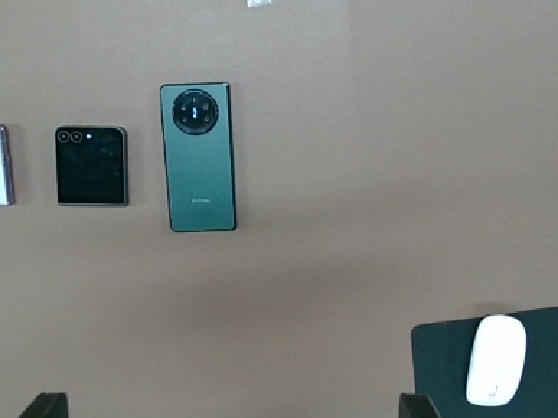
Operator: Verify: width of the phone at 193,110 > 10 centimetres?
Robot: No.
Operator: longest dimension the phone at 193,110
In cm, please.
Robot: Around 15.3 centimetres.
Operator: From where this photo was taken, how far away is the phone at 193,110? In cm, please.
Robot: Around 57.5 centimetres.
